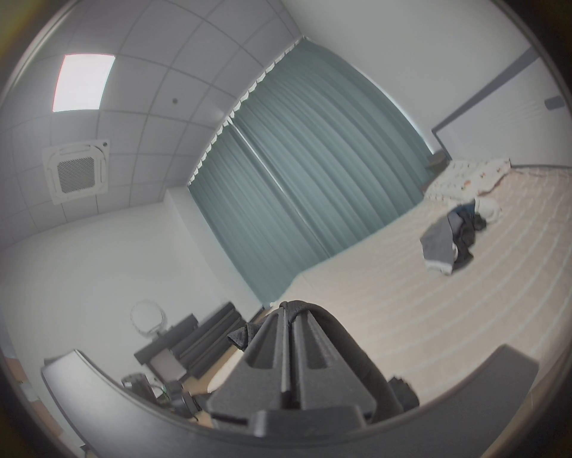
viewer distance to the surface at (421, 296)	0.41 m.
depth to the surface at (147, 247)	2.08 m.
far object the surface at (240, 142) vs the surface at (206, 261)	The surface at (206, 261).
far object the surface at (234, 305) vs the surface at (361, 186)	The surface at (234, 305).
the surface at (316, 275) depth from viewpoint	1.39 m.
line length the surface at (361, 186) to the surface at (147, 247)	3.35 m.
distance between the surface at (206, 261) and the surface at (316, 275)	1.95 m.
